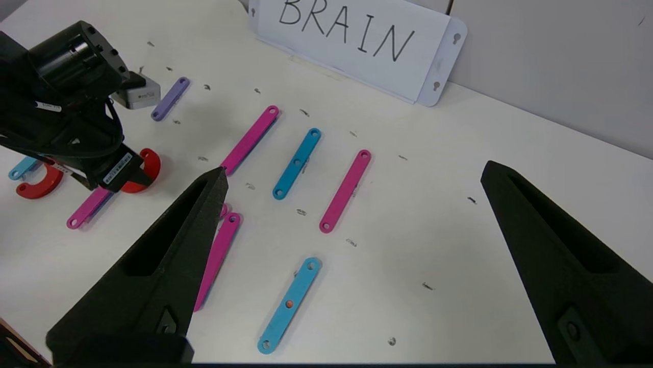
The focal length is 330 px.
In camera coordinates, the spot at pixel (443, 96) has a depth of 49.4 centimeters.
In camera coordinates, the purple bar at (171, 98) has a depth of 52.5 centimeters.
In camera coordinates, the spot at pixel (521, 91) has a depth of 45.3 centimeters.
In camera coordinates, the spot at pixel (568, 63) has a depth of 39.0 centimeters.
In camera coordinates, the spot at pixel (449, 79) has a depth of 50.1 centimeters.
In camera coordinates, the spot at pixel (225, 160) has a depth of 47.1 centimeters.
